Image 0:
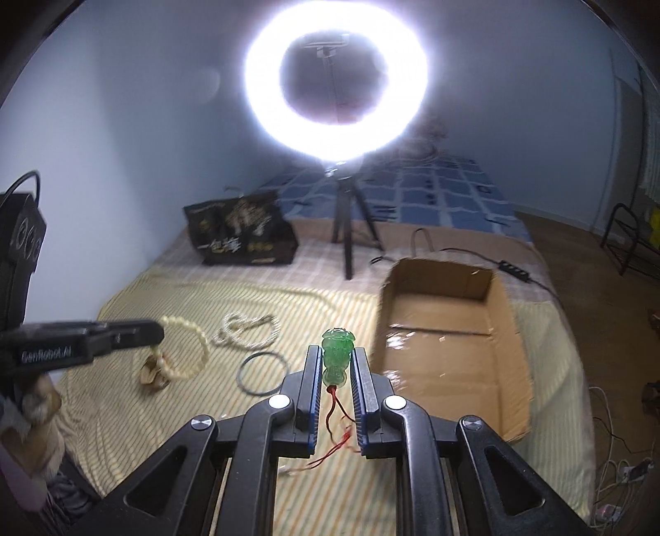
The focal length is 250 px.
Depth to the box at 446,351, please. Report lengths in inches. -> 12.2 inches
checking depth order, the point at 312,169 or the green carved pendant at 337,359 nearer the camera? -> The green carved pendant at 337,359
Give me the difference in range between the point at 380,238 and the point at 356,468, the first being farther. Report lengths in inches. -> 13.1 inches
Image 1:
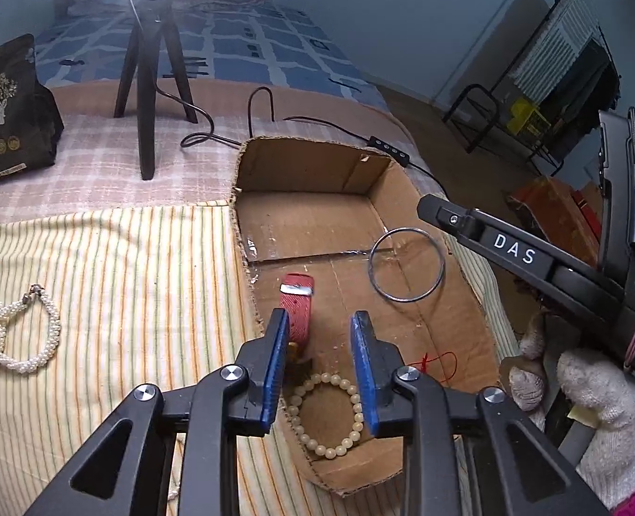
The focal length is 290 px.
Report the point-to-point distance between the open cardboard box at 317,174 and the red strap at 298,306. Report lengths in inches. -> 6.3 inches
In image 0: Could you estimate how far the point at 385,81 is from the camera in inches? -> 10.5 inches
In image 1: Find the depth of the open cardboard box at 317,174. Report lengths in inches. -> 11.2 inches
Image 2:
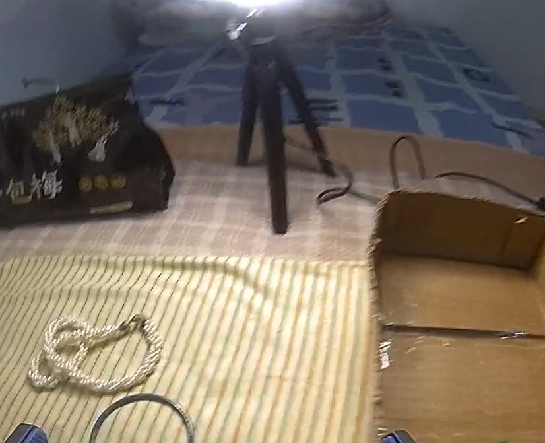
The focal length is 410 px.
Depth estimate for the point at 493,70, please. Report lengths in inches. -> 36.1 inches
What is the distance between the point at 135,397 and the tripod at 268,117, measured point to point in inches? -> 10.2 inches
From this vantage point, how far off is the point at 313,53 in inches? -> 35.5 inches
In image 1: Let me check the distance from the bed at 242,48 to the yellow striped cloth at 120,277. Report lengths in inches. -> 23.7 inches
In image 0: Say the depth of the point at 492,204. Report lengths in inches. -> 28.1 inches
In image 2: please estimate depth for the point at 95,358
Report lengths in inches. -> 10.9 inches
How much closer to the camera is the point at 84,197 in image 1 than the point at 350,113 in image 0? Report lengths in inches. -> 4.6 inches
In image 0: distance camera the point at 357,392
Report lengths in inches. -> 3.5 inches
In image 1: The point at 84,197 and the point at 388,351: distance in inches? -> 11.0 inches
